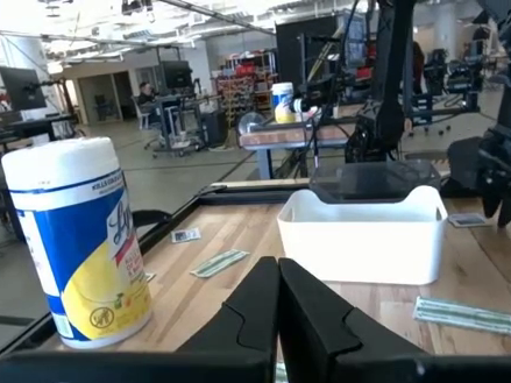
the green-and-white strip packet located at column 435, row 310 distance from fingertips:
34 centimeters.
